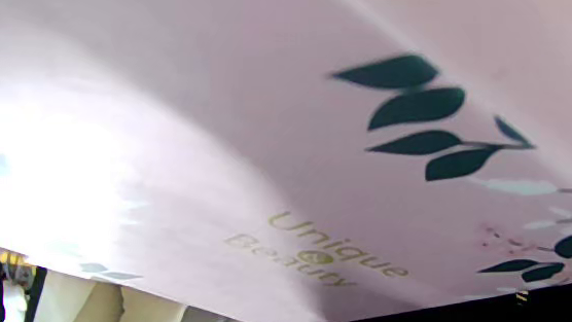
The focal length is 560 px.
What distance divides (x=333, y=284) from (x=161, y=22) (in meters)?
0.062

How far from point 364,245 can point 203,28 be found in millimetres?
45

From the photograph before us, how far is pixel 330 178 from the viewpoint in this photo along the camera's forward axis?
0.071m

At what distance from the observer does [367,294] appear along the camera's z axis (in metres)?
0.104

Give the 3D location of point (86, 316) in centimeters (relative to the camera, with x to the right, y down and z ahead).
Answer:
(-26.8, 21.6, 83.4)

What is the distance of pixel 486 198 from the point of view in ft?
0.225

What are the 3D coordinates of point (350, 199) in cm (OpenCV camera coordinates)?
(0.9, 0.5, 7.5)

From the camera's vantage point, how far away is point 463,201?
7.0cm

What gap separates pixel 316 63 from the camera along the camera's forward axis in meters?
0.055

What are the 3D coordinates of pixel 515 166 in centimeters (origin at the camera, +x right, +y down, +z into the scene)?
(2.7, 0.1, 6.3)

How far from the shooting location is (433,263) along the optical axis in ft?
0.287

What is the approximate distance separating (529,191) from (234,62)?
3.9 cm

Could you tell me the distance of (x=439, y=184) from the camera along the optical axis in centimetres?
6.8

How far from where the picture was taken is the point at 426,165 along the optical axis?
0.065 meters

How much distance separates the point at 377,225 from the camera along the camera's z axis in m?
0.080
